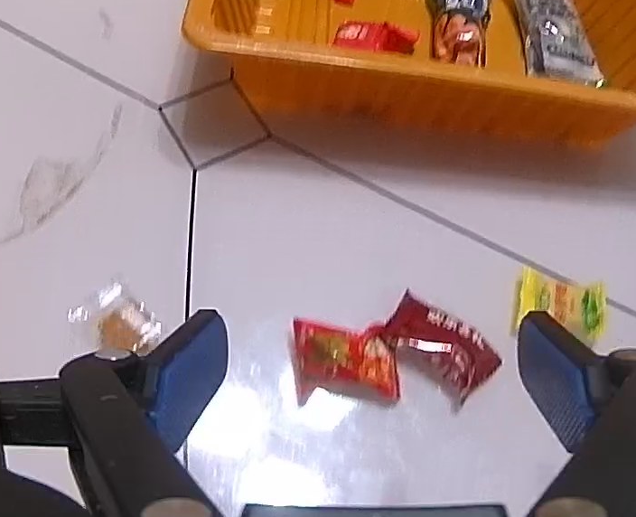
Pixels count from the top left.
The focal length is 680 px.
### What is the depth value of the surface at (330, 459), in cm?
27.9

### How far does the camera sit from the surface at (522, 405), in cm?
29.9

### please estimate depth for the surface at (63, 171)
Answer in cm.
32.5

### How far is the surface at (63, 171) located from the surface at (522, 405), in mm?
251

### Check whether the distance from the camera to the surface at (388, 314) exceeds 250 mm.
yes

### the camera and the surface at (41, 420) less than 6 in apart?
yes

